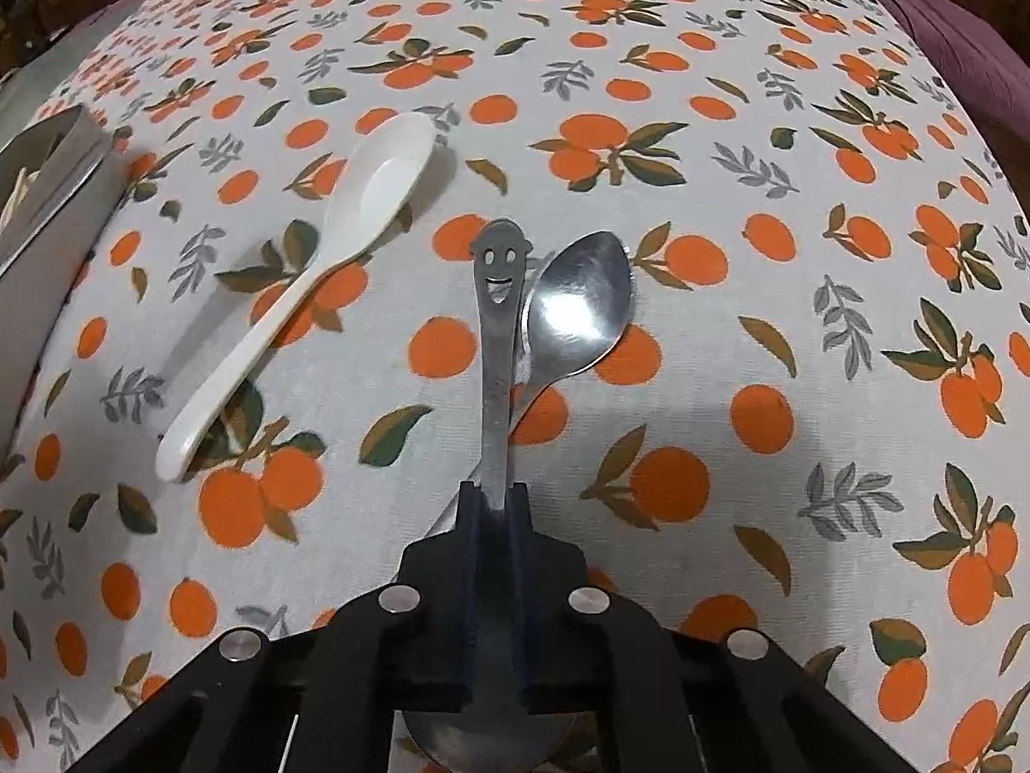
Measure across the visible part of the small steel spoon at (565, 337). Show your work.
Actual size ≈ 2.7 cm
Endpoints: (529, 293), (590, 367)
Apparent size = √((590 - 529)² + (367 - 293)²) = 96 px
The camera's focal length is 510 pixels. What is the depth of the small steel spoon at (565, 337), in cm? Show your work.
Distance from the camera = focal length × actual size / apparent size = 510 × 2.7 / 96 = 14.3 cm
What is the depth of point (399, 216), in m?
0.178
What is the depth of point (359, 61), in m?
0.234
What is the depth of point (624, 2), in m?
0.242
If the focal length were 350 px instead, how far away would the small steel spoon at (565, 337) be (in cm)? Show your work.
Distance from the camera = focal length × actual size / apparent size = 350 × 2.7 / 96 = 9.8 cm
